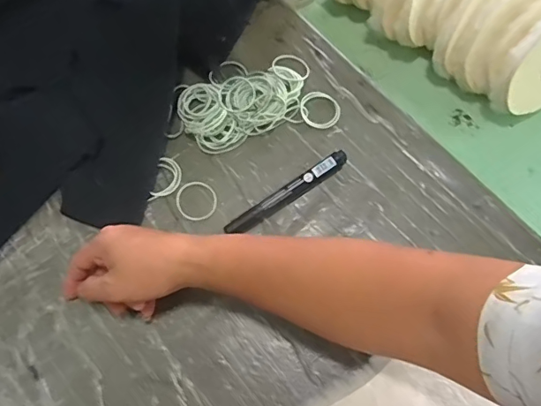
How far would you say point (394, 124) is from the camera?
517 millimetres

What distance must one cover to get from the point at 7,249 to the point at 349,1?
47.3cm

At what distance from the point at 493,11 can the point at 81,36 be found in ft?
1.484

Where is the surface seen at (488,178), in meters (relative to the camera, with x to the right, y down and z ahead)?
(0.254, -0.028, 0.563)

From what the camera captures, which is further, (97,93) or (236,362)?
(97,93)

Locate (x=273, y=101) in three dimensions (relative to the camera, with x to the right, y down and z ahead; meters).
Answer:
(0.003, -0.107, 0.518)

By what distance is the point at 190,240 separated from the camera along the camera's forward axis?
1.364 ft

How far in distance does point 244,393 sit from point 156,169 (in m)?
0.236

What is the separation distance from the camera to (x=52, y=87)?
522 millimetres

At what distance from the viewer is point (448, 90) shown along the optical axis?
0.589 metres

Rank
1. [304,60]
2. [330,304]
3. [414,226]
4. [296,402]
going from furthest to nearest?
1. [304,60]
2. [414,226]
3. [296,402]
4. [330,304]

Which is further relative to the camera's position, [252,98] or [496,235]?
[252,98]

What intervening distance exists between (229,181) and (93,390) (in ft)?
0.757

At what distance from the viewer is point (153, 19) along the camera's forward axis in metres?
0.512

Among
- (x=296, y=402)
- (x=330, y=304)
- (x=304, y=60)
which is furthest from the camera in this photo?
(x=304, y=60)

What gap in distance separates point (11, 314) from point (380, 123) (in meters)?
0.412

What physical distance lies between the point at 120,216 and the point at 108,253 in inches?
3.26

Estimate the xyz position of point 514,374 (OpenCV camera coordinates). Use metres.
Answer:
(0.142, 0.100, 0.283)

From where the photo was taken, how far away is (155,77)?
0.511 meters

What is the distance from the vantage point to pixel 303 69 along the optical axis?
543 mm

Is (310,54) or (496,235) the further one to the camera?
(310,54)

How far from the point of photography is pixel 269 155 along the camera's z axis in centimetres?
51.9

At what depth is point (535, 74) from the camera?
0.549 m
